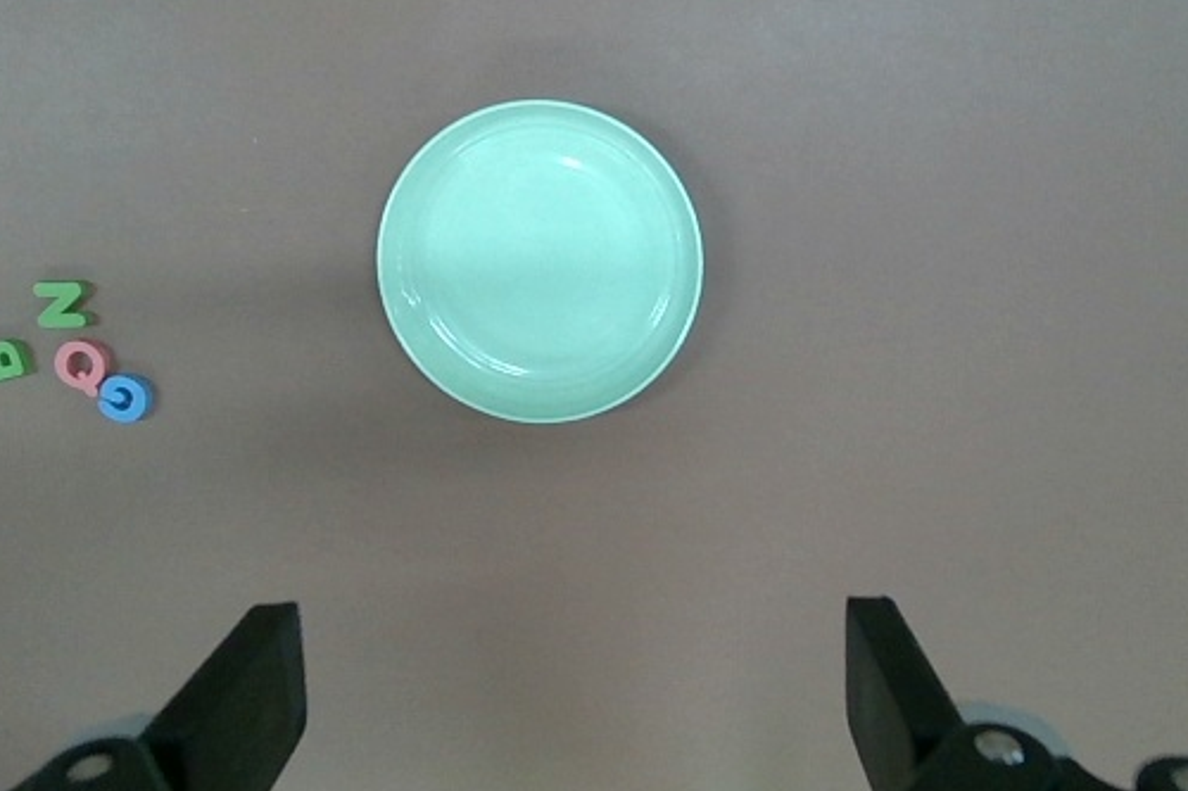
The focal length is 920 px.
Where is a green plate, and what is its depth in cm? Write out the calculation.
Location: (540, 260)
Opposite edges: (376, 262), (704, 262)
Apparent size = 704 − 376 = 328 px
Real size ≈ 19.9 cm
Distance from the camera = focal length × real size / apparent size = 920 × 19.9 / 328 = 55.8 cm
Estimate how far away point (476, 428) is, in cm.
60.3
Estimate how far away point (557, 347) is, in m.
0.59
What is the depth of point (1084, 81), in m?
0.56
